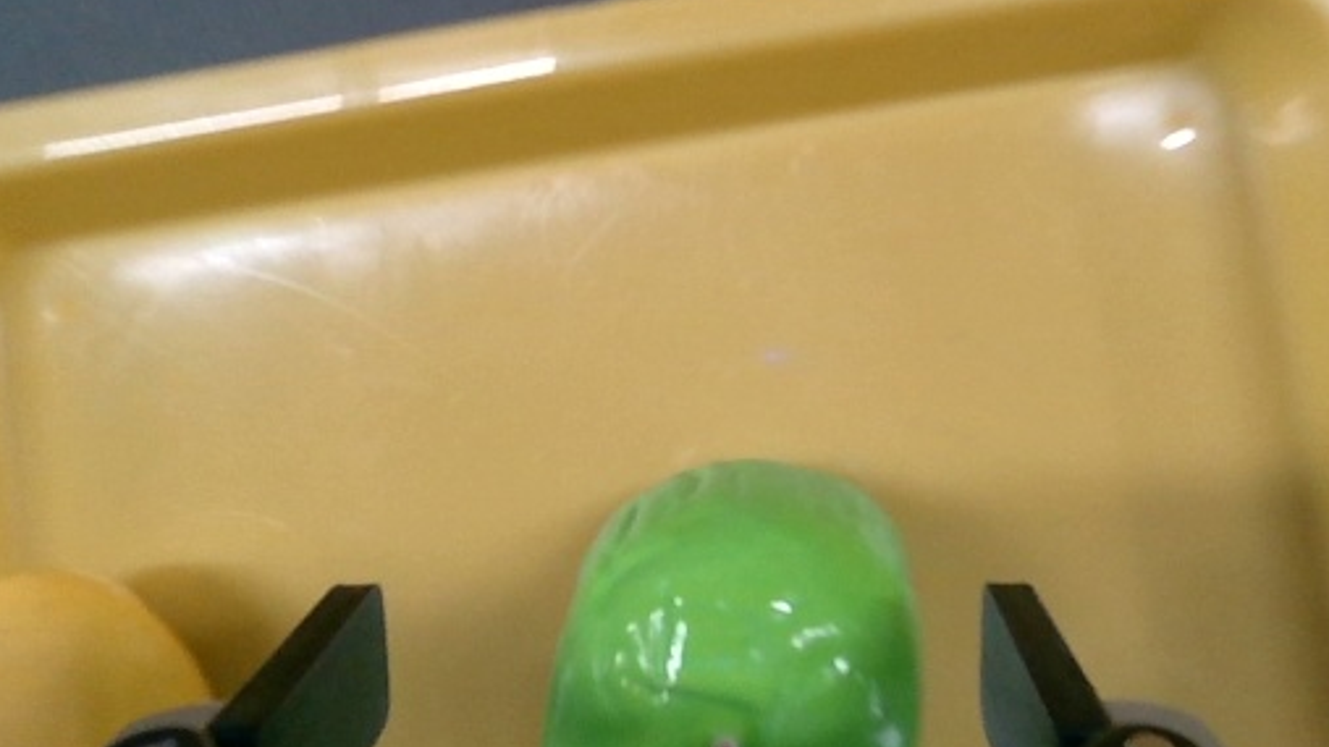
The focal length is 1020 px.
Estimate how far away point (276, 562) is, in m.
0.227
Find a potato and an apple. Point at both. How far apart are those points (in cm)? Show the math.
Potato: at (3, 667), depth ≈ 18.4 cm
Apple: at (737, 682), depth ≈ 14.8 cm
Offset in the image plane ≈ 13.5 cm
Depth offset = 18.4 - 14.8 = 3.6 cm
Distance = √(offset in the image plane² + depth offset²) = √(13.5² + 3.6²) = 14.0 cm
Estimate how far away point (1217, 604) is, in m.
0.217
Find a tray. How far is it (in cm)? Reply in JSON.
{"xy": [672, 289], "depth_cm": 22.9}
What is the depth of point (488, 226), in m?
0.232
